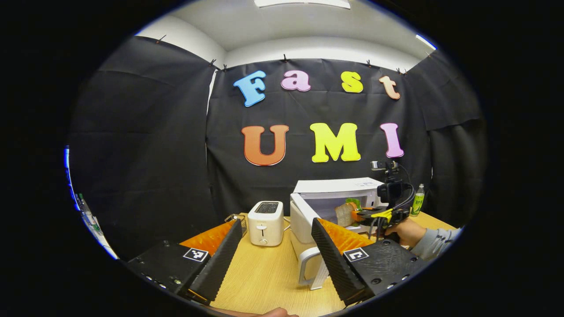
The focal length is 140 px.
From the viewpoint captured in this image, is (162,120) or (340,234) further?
(162,120)

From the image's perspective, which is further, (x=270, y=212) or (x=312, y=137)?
(x=312, y=137)

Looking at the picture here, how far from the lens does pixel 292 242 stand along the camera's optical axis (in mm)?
440

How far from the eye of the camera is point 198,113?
2.504 feet

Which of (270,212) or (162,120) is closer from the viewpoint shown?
(270,212)

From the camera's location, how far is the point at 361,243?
0.077m

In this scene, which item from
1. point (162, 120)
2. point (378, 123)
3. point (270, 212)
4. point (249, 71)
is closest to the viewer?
point (270, 212)

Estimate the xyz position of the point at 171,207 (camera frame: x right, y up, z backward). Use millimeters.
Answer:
(-608, -299, -567)

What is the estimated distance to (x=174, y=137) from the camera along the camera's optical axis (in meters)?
0.626

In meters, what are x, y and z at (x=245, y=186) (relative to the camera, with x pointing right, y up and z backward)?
(-0.221, -0.191, -0.853)

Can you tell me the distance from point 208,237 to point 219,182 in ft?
2.745

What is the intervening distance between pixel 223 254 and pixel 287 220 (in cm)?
64.5

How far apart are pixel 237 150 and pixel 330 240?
2.778ft

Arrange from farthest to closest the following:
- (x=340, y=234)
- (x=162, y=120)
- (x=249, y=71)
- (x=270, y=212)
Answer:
(x=249, y=71) → (x=162, y=120) → (x=270, y=212) → (x=340, y=234)

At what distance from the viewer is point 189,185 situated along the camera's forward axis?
0.689 meters

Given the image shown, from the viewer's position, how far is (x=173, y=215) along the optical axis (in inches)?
22.26

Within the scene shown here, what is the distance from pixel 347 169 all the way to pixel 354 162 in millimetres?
71

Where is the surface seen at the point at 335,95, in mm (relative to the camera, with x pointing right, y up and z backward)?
(391, 524, -857)

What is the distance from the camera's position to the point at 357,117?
826 mm

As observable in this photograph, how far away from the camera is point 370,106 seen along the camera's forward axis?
802mm

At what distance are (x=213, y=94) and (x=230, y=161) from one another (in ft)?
2.003

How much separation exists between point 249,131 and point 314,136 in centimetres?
42.4

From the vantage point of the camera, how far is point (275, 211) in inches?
18.77
